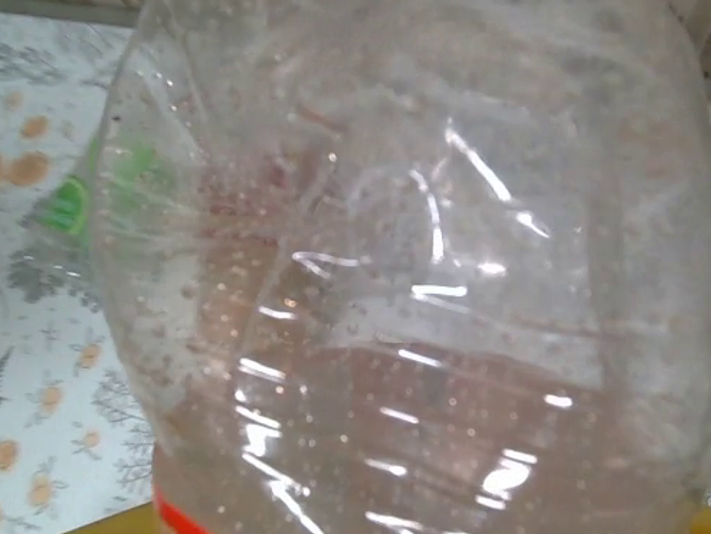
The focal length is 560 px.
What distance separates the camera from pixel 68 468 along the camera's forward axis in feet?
1.172

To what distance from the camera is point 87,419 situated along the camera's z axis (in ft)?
1.205

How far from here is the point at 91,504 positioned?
0.346 metres

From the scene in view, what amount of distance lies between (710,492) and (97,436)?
36.6 centimetres

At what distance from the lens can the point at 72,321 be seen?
0.395 m

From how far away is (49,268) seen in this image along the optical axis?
415 millimetres

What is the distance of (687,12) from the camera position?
1.200ft

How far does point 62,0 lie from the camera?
1.785ft

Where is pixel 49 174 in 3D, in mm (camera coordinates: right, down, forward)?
(-233, -70, 446)

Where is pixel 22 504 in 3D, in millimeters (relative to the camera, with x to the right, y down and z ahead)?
(-205, 146, 354)

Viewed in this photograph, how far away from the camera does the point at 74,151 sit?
1.478ft

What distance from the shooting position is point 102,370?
37.8 cm

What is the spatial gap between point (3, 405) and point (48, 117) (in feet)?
0.748

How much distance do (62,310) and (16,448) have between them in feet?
0.304

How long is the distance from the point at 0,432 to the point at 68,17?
0.352 m

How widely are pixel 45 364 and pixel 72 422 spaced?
4.7cm

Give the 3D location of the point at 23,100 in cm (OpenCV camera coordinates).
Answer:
(-27.0, -13.6, 47.9)
